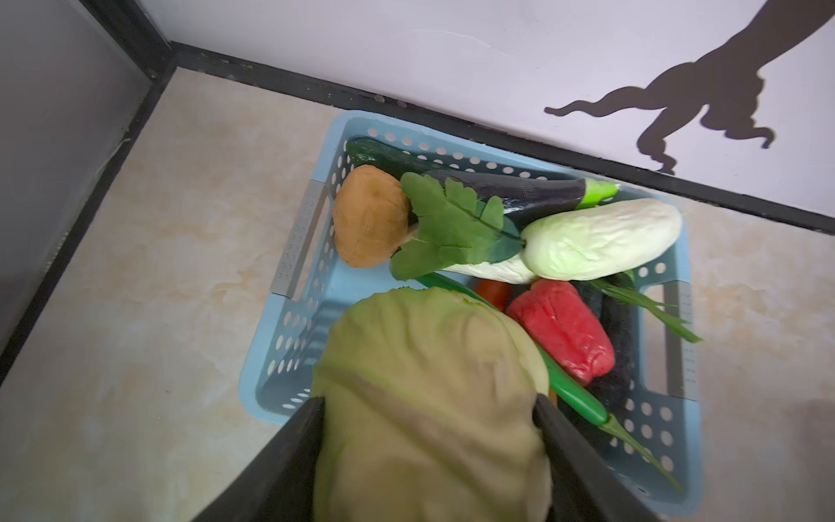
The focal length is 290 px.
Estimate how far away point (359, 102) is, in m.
0.35
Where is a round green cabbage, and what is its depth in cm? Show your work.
Pixel: (429, 361)
Opposite edges: (325, 404), (535, 404)
Size in the image = 535 - 325 = 210 px
Real size ≈ 6.0 cm
Distance from the camera = focal length * real size / size in the image = 290 * 6.0 / 210 = 8.3 cm
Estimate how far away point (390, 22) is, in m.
0.28
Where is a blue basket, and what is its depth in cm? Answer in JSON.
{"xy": [307, 279], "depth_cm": 21.8}
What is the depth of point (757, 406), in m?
0.29
